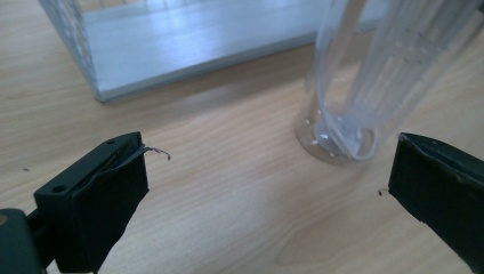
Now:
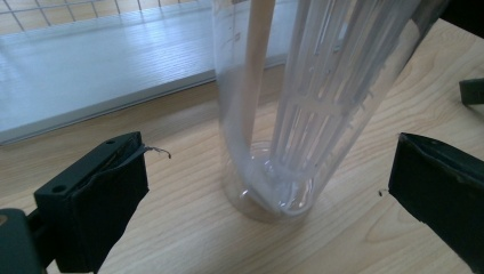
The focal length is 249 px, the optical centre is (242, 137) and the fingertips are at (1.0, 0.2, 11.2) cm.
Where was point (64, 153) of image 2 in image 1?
[159, 109]
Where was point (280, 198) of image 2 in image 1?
[348, 145]
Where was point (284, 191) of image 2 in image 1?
[352, 139]
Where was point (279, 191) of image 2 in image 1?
[347, 139]
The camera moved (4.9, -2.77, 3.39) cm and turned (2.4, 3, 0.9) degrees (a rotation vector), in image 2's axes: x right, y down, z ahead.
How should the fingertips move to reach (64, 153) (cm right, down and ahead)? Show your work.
In image 1: (159, 109)
Lens distortion: small
With the camera's turn undone = (159, 109) rotated by (-2.4, -3, -0.9) degrees = (144, 121)
Parallax in x = 144 - 64 = 80 px
Pixels from centre = 144 - 242 = -98 px
Depth = (focal length * move right - pixels from centre * move ahead) / parallax = (249 * 4.9 - (-98) * 3.39) / 80 = (1220.1 - (-332.22)) / 80 = 1552.32 / 80 = 19.4 cm
Right of the camera = (x - centre x) * depth / focal length = (64 - 242) * 19.4 / 249 = -13.9 cm
Down from the camera = (y - centre y) * depth / focal length = (153 - 137) * 19.4 / 249 = 1.2 cm
From the fingertips = (right, down, depth) - fingertips = (-13.9, 1.2, 19.4) - (1.0, 0.2, 11.2) = (-14.9, 1.0, 8.2) cm
Between the fingers? no
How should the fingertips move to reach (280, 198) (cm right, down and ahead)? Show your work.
In image 1: (348, 145)
Lens distortion: small
With the camera's turn undone = (348, 145) rotated by (-2.4, -3, -0.9) degrees = (333, 154)
Parallax in x = 333 - 280 = 53 px
Pixels from centre = 333 - 242 = 91 px
Depth = (focal length * move right - pixels from centre * move ahead) / parallax = (249 * 4.9 - 91 * 3.39) / 53 = (1220.1 - 308.49) / 53 = 911.61 / 53 = 17.2 cm
Right of the camera = (x - centre x) * depth / focal length = (280 - 242) * 17.2 / 249 = 2.6 cm
Down from the camera = (y - centre y) * depth / focal length = (198 - 137) * 17.2 / 249 = 4.2 cm
From the fingertips = (right, down, depth) - fingertips = (2.6, 4.2, 17.2) - (1.0, 0.2, 11.2) = (1.6, 4.0, 6.0) cm
Between the fingers? no
